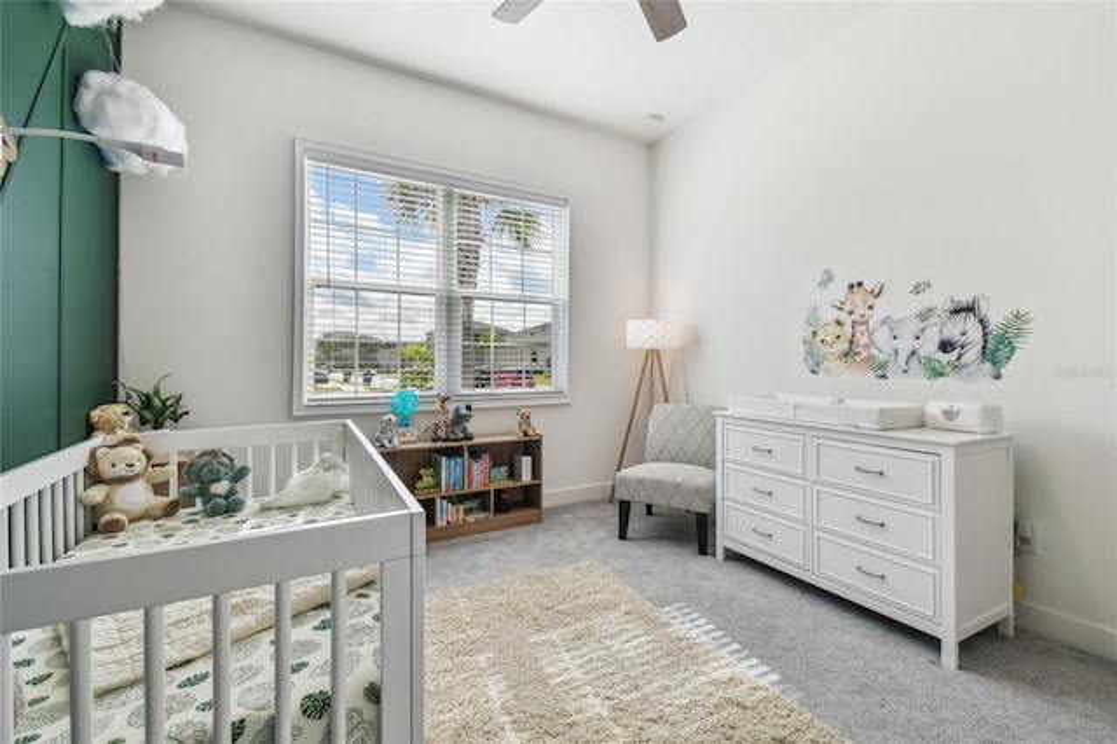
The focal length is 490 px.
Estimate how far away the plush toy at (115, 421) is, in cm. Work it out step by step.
Opposite edges: (88, 419), (134, 419)
Real size ≈ 19.5 cm
Size in pixels = 134 - 88 = 46 px
Depth = focal length * real size / size in pixels = 490 * 19.5 / 46 = 207.7 cm
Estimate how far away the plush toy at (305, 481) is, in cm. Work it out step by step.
Opposite edges: (262, 509), (336, 453)
Real size ≈ 34.4 cm
Size in pixels = sqrt((336 - 262)^2 + (509 - 453)^2) = 93 px
Depth = focal length * real size / size in pixels = 490 * 34.4 / 93 = 181.2 cm
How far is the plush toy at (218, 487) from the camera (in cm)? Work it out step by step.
Opposite edges: (184, 472), (250, 472)
Real size ≈ 23.8 cm
Size in pixels = 250 - 184 = 66 px
Depth = focal length * real size / size in pixels = 490 * 23.8 / 66 = 176.7 cm
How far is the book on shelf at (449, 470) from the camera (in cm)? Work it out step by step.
Opposite edges: (448, 454), (448, 492)
Real size ≈ 22.6 cm
Size in pixels = 492 - 454 = 38 px
Depth = focal length * real size / size in pixels = 490 * 22.6 / 38 = 291.4 cm
